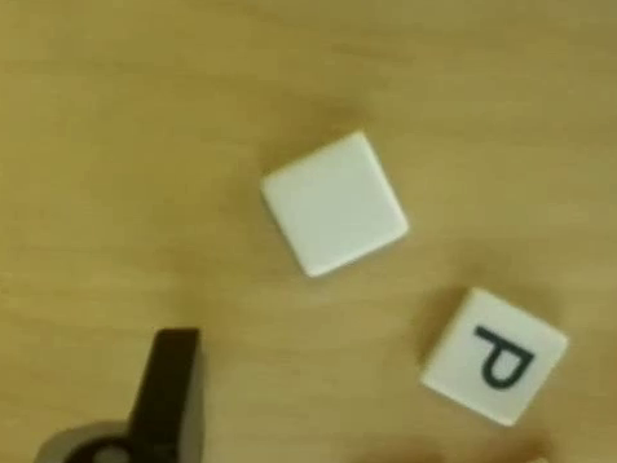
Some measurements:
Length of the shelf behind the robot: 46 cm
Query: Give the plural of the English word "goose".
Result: Geese
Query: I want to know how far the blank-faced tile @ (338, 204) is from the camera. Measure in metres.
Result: ~0.152 m
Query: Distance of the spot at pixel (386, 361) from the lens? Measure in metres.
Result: ~0.164 m
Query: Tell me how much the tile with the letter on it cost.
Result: I can't tell what the lettered tile cost from a photo.
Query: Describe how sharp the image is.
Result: The image is somewhat soft and blurry, with little fine detail.
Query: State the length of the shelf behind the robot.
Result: 46 cm
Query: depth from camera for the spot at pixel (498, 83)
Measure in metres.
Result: ~0.151 m
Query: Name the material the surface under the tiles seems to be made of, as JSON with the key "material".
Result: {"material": "wood"}
